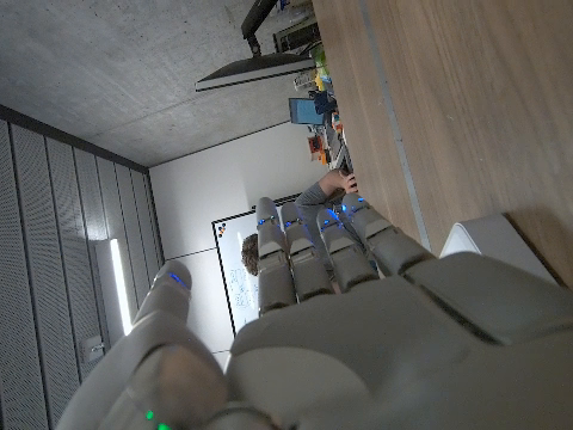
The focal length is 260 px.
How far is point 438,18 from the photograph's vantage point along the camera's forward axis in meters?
0.194

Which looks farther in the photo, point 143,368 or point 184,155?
point 184,155

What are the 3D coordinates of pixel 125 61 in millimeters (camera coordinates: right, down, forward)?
(-784, -686, 1220)

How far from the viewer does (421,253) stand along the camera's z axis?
96mm

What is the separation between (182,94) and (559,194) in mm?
1791

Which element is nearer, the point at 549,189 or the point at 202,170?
the point at 549,189

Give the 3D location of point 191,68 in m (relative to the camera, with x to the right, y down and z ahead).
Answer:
(-0.526, -0.735, 1.424)

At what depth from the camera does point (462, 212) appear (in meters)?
0.222

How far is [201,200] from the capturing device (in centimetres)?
242.5

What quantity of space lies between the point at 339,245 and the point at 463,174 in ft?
0.449

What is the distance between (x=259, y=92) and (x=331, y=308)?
1.971m

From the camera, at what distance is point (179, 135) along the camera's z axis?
206.2cm

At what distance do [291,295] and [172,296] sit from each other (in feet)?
0.148

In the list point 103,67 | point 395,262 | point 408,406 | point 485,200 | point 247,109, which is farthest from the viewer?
point 247,109

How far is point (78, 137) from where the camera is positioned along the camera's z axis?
166.3 cm

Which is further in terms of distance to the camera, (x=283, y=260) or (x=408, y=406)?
(x=283, y=260)

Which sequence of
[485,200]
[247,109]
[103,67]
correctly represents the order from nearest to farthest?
[485,200], [103,67], [247,109]

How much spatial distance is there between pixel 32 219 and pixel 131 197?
90.6 cm

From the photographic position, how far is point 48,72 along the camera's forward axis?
1124 mm

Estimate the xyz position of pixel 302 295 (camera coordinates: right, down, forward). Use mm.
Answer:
(6, 29, 102)

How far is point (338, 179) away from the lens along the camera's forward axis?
115.3 cm

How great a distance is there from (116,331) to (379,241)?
6.848 feet

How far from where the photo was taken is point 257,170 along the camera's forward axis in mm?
2434
